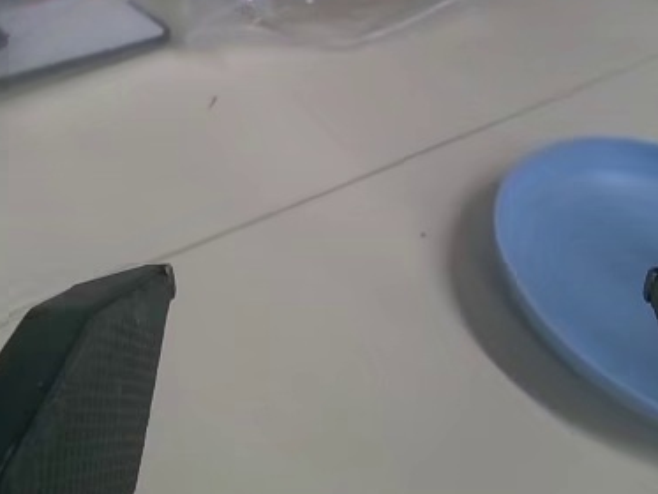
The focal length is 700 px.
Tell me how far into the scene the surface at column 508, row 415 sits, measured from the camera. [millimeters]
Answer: 272 millimeters
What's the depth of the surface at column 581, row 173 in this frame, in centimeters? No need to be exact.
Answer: 38 centimeters
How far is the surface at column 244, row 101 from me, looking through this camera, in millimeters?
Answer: 405 millimeters
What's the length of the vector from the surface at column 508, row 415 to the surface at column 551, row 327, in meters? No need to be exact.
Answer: 0.04 meters
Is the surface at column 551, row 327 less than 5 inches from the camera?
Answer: Nope
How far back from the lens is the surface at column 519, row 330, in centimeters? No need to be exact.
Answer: 30 centimeters
